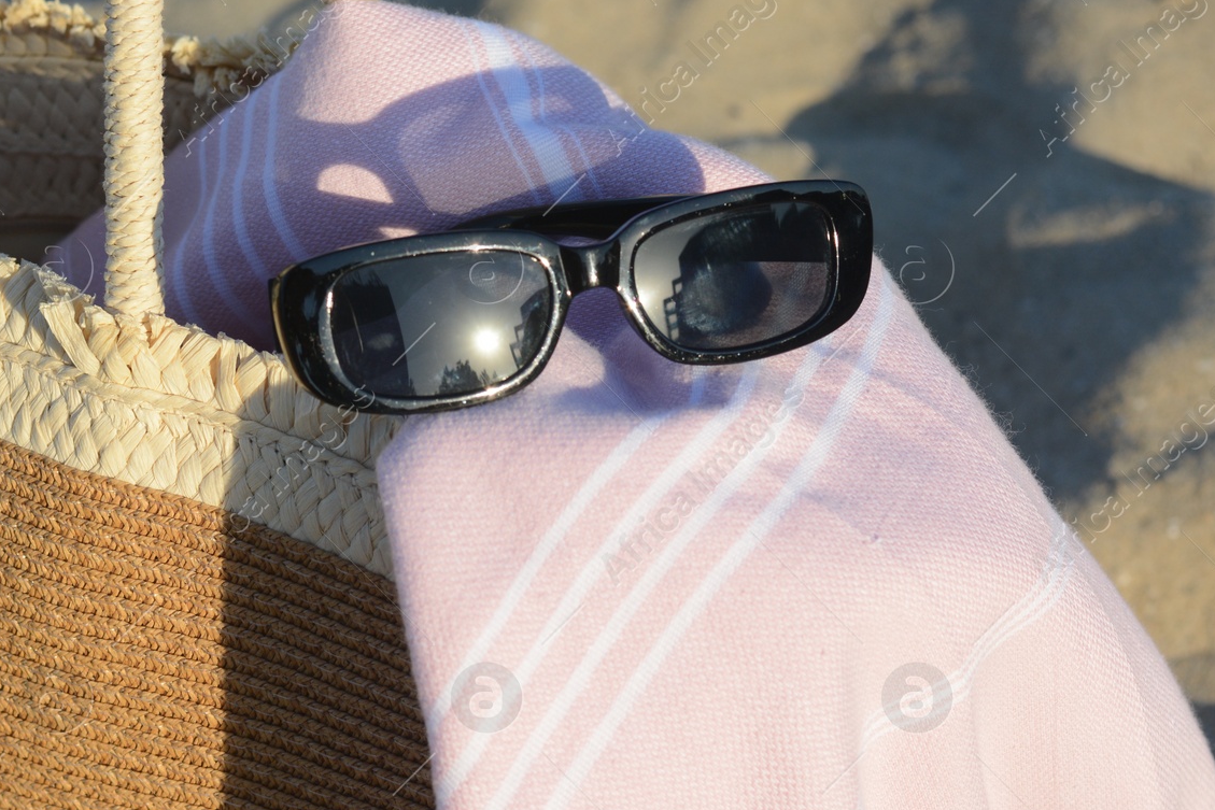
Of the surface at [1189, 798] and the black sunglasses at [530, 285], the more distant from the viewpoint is the surface at [1189, 798].
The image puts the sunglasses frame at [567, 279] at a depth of 14.5 inches.
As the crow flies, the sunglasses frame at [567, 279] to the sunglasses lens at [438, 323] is 1.3 inches.
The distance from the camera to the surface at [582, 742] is 13.4 inches.
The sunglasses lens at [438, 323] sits 14.0 inches from the camera.
